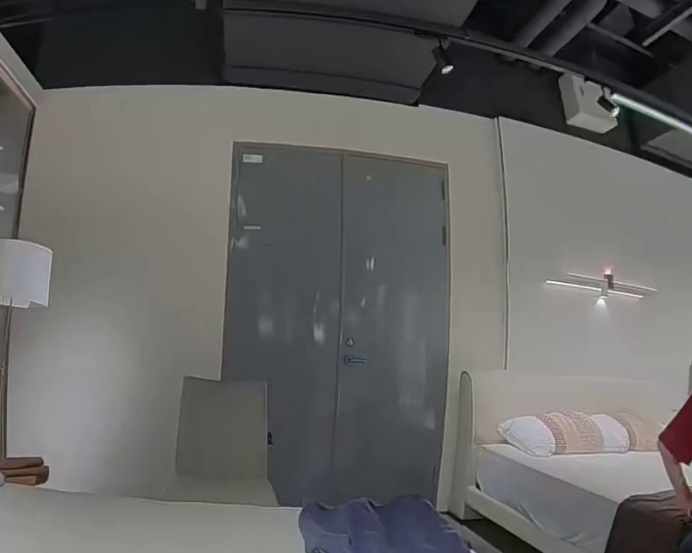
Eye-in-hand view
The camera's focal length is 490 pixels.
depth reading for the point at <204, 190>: 3.00 meters.
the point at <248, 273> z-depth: 2.96 meters.
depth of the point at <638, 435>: 2.78 meters.
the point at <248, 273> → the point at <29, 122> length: 1.86 meters.
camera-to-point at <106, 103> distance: 2.96 meters.
